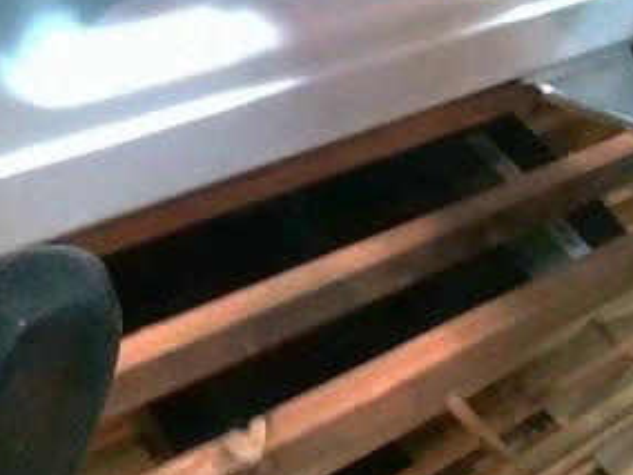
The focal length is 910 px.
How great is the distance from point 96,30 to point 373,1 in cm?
6.6

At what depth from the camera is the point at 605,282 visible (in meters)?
0.227

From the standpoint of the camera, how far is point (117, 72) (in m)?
0.182

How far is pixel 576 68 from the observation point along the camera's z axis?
24.9 cm

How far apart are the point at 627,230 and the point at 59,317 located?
0.642 ft

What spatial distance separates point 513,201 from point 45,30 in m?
0.117

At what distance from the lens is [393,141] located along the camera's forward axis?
0.221 m

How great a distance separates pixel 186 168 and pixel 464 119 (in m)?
0.080

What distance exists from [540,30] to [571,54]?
1.8cm

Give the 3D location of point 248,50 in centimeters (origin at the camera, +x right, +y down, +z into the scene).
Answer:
(-1.5, -4.0, 19.4)

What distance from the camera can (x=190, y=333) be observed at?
186 millimetres

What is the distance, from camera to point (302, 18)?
20.5 cm

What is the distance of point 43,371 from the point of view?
0.262ft

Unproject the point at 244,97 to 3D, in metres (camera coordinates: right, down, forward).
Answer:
(-0.015, -0.029, 0.189)

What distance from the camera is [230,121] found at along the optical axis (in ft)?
0.621

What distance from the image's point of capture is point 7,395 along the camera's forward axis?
0.072 metres

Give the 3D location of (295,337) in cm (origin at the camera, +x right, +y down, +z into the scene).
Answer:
(-0.5, 2.4, 21.7)
